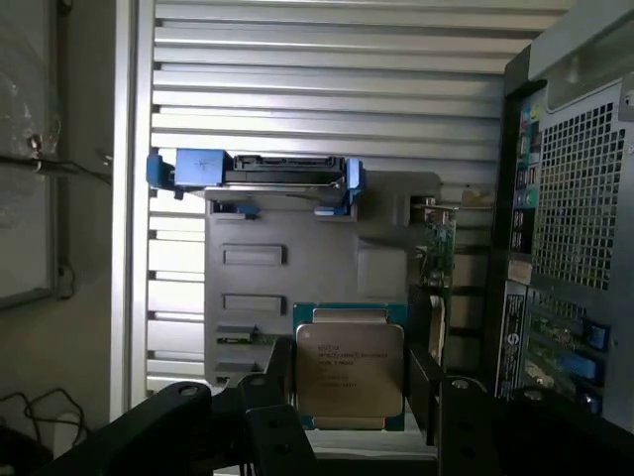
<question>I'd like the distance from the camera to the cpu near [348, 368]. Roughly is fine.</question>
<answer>About 14 centimeters.</answer>
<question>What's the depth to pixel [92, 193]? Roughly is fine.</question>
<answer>It's 121 centimeters away.</answer>
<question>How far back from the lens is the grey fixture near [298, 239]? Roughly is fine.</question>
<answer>Looks like 36 centimeters.</answer>
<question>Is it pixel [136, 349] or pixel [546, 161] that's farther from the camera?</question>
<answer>Pixel [136, 349] is the farther one.</answer>
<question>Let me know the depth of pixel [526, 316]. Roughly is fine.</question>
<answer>Maybe 34 centimeters.</answer>
